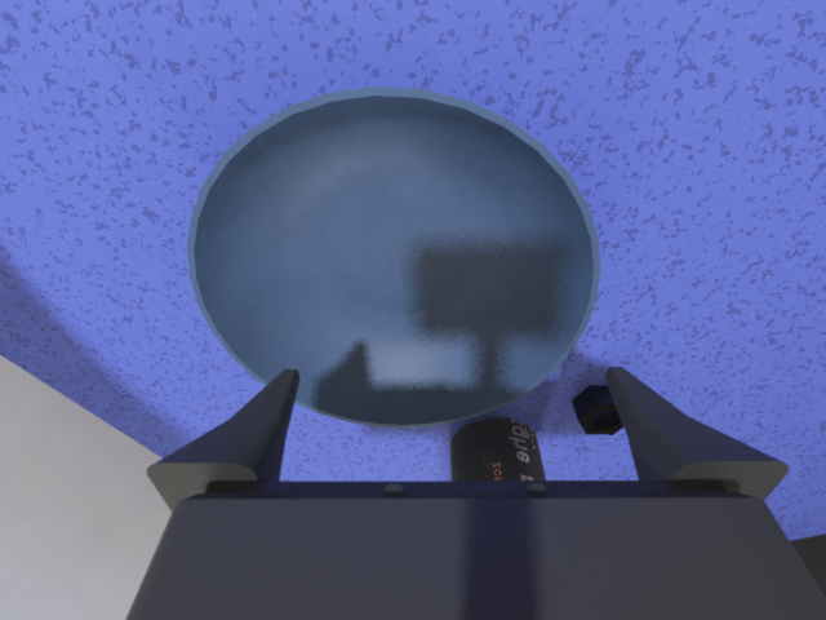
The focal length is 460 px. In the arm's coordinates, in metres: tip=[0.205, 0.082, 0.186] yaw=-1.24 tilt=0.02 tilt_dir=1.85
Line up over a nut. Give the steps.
Nut: at (594, 403)
Where the gripper would land: (444, 227)
Offset right in the picture ≈ 0.102 m
Offset up in the picture ≈ -0.123 m
Picture right, in the arm's axes = (cos(yaw), sin(yaw)) = (cos(-1.24), sin(-1.24)) = (0.325, -0.946)
Picture up, in the arm's axes = (-sin(yaw), cos(yaw)) = (0.946, 0.325)
Move = offset right × picture right + offset up × picture up = 0.102 × (0.325, -0.946) + (-0.123) × (0.946, 0.325) = (-0.083, -0.136) m
Target = tip + move = (0.205, 0.082) + (-0.083, -0.136) = (0.122, -0.054) m
Length of the move = √((-0.083)² + (-0.136)²) = 0.159 m
Lined up before the move (within 0.02 m)? 0.159 ≥ 0.02, so no
